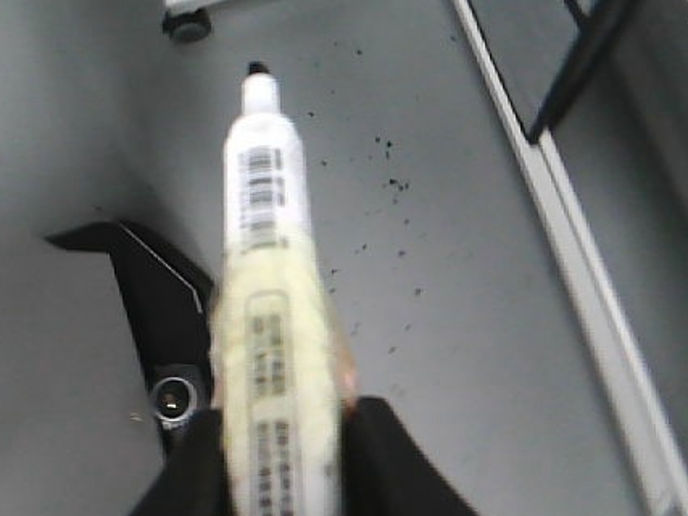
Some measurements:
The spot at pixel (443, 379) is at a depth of 103.9 cm.
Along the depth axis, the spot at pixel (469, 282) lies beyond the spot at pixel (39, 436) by 42.1 cm.
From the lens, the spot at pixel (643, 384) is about 61.6 cm away.
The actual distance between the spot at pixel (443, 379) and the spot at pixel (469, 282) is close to 13.3 cm.
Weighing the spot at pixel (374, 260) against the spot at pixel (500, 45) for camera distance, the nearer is the spot at pixel (500, 45).
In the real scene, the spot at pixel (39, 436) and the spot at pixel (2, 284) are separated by 13.5 cm, point to point.
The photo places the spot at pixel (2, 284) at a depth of 67.1 cm.
